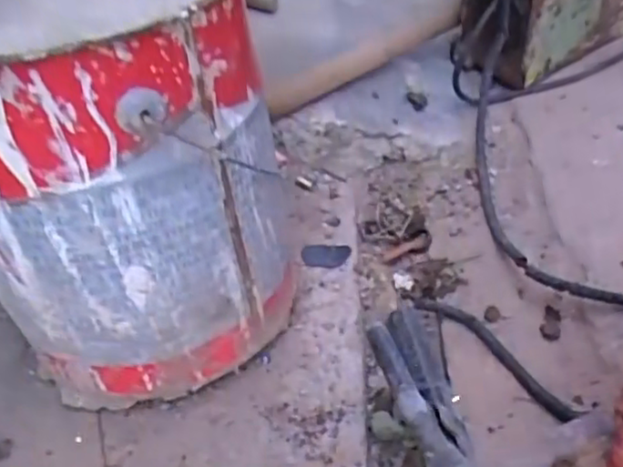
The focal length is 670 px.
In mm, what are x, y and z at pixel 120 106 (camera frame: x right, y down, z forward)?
(-120, -81, 447)

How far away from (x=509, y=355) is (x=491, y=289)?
3.56 inches

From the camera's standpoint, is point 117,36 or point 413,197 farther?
point 413,197

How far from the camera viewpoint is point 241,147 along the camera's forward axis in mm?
540

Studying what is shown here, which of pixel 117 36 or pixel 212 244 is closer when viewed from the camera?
pixel 117 36

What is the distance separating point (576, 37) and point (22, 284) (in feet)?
2.663

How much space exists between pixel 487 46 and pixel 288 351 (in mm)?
525

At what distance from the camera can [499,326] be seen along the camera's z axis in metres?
0.672

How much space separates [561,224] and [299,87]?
0.370m

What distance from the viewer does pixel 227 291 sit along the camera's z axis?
586 mm

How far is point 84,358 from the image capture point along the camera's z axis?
59.7cm

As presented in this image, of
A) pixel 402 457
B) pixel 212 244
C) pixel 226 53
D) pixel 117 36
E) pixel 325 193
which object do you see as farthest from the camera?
pixel 325 193

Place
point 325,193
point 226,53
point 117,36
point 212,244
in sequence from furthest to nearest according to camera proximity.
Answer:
point 325,193
point 212,244
point 226,53
point 117,36

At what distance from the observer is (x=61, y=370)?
630mm

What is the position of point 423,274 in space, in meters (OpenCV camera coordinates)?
(0.128, 0.047, 0.756)

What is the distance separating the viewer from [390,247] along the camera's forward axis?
788 millimetres

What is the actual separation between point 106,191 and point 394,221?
416mm

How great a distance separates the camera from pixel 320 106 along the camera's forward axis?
867 mm

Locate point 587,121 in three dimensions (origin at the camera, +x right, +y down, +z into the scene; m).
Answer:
(0.377, -0.153, 0.890)

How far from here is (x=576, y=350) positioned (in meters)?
0.637

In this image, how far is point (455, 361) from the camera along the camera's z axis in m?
0.659

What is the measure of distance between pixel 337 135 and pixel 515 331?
351 millimetres
